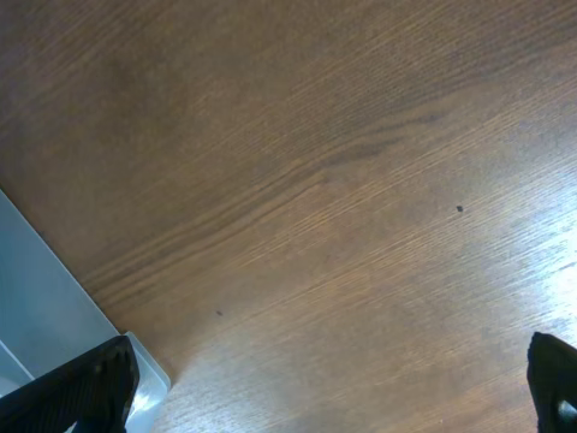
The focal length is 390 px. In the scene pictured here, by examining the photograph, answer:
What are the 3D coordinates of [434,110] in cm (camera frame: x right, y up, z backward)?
(10.8, 7.8, -27.8)

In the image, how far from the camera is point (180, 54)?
30.5 cm

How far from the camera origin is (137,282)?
36.2 centimetres

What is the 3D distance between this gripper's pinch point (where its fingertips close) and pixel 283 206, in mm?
228

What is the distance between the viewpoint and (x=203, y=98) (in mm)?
310

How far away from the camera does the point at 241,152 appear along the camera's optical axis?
31.4 centimetres

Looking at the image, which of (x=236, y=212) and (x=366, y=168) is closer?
(x=366, y=168)

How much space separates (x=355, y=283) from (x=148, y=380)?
0.728ft

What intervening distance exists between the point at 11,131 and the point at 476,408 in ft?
1.532

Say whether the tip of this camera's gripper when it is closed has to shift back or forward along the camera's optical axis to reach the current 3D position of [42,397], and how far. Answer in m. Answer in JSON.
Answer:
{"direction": "back", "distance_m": 0.022}

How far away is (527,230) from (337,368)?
19.8 centimetres

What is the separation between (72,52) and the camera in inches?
12.66

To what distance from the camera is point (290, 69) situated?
0.956 ft

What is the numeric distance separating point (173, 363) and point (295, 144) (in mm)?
236

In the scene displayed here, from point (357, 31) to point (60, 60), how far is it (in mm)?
236

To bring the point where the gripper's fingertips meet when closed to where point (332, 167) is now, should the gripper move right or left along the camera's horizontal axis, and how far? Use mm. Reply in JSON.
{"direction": "right", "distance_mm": 26}

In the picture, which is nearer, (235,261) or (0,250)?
(235,261)

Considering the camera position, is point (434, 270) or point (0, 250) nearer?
point (434, 270)

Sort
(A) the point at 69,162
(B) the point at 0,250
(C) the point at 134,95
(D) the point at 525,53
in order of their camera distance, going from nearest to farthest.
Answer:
1. (D) the point at 525,53
2. (C) the point at 134,95
3. (A) the point at 69,162
4. (B) the point at 0,250

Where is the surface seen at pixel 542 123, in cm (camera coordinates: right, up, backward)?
(18.4, 6.8, -26.5)

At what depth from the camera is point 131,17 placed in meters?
0.306

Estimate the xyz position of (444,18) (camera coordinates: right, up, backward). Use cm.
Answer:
(10.9, 13.9, -26.2)

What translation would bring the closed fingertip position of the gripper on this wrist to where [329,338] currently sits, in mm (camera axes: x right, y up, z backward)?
(28, -72, -245)

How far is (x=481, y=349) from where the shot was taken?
1.035 feet

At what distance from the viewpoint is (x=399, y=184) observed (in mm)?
296

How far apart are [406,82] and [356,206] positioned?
0.100 metres

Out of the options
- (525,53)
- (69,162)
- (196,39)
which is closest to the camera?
(525,53)
